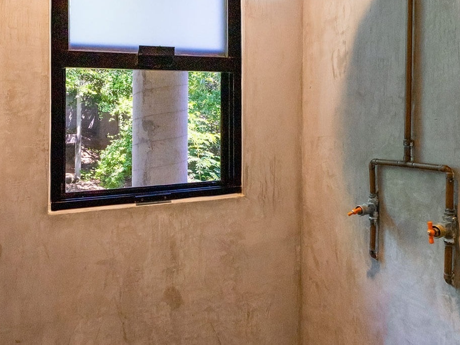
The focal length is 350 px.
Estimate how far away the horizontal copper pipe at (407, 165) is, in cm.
115.1
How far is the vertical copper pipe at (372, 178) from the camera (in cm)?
145.2
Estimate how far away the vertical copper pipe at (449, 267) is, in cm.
114.2
